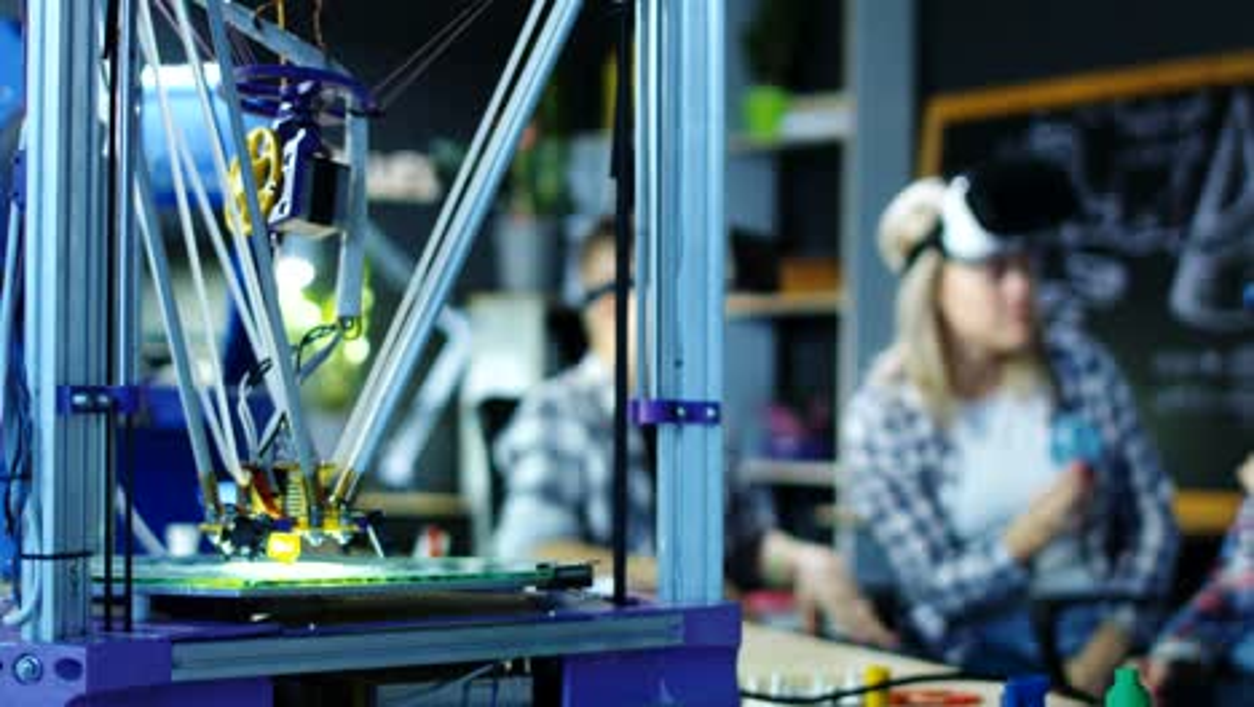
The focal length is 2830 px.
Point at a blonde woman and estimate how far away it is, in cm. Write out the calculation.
Location: (1003, 437)
Edge pixels: (949, 180), (1073, 684)
Size in the image = √((1073 − 949)² + (684 − 180)²) = 519 px
True size ≈ 71.8 cm
Depth = focal length × true size ÷ size in the image = 2830 × 71.8 ÷ 519 = 391.5 cm
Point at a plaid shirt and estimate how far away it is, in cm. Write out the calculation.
Location: (984, 566)
Edge pixels: (853, 507), (1169, 488)
Size in the image = √((1169 − 853)² + (507 − 488)²) = 317 px
True size ≈ 44.1 cm
Depth = focal length × true size ÷ size in the image = 2830 × 44.1 ÷ 317 = 393.7 cm
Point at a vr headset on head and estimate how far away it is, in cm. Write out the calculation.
Location: (998, 210)
Edge pixels: (901, 269), (1070, 180)
Size in the image = √((1070 − 901)² + (269 − 180)²) = 191 px
True size ≈ 26.7 cm
Depth = focal length × true size ÷ size in the image = 2830 × 26.7 ÷ 191 = 395.6 cm
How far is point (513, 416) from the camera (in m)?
3.833
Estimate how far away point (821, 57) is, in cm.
440.2
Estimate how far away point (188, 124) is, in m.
2.212
